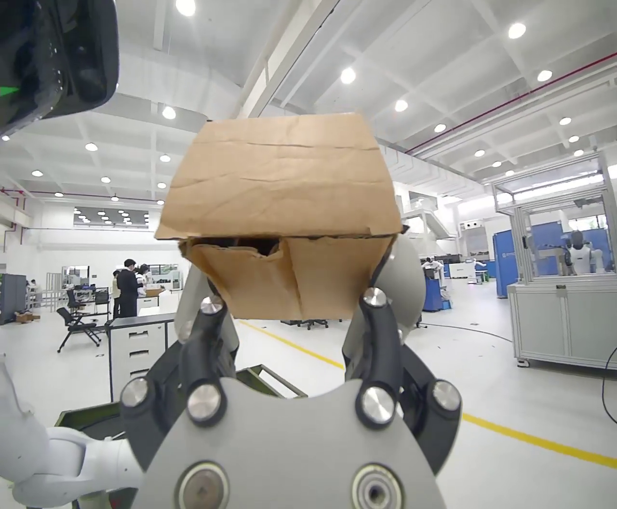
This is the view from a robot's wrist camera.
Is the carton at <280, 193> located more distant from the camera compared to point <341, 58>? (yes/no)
No.
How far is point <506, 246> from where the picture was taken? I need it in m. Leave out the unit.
4.358
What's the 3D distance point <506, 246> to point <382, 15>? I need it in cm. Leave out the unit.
466.0
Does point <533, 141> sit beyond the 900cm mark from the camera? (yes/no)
No.
